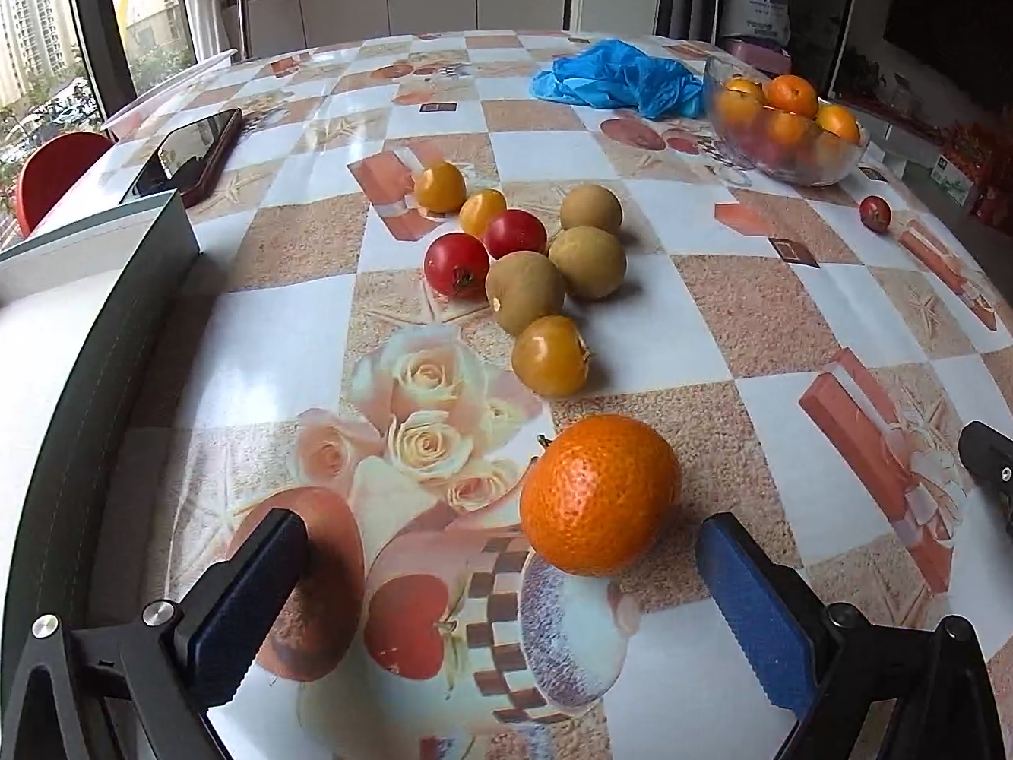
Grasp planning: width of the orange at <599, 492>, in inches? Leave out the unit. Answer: 1.4
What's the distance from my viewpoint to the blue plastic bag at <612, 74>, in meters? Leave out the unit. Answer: 0.279
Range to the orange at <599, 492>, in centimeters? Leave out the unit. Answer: 8.8
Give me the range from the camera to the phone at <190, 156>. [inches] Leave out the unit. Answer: 9.9
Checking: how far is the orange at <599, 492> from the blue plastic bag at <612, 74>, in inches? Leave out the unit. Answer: 12.3
